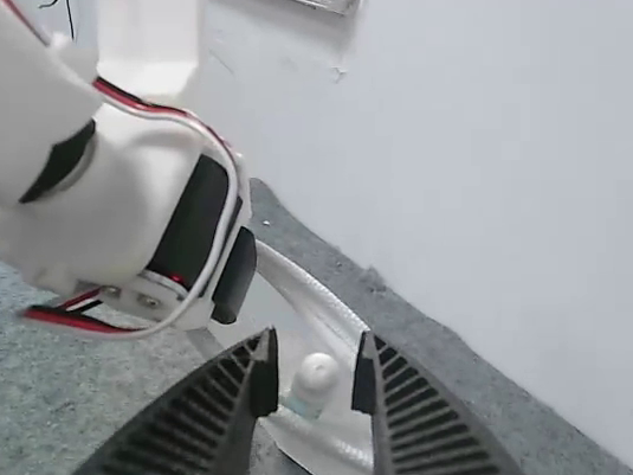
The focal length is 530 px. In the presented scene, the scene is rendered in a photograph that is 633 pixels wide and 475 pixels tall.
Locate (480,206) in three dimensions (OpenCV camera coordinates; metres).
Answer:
(0.175, -0.033, 0.565)

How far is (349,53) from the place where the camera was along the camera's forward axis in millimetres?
670

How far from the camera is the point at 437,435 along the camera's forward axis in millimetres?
91

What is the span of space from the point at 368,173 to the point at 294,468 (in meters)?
0.40

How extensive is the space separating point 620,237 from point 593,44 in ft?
0.56

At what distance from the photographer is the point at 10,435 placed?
0.32m

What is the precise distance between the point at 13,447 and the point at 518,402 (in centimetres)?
43.4

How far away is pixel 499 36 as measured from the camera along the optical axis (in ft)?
1.72

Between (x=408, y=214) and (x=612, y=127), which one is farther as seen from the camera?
(x=408, y=214)

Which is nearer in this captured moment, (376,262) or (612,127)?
(612,127)

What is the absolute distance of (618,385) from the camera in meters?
0.49

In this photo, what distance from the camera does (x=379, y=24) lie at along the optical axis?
63.1 cm

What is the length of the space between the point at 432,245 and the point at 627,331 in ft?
0.70

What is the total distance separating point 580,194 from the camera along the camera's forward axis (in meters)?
0.49

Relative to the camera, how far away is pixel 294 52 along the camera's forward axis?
74.1 cm

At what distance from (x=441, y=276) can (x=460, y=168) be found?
125 mm

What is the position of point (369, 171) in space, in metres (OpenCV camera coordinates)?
(0.067, -0.083, 0.669)

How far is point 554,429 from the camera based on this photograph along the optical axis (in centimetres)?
50.4

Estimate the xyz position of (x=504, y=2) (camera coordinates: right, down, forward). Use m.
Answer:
(0.183, -0.227, 0.518)

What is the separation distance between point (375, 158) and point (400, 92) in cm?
8.3
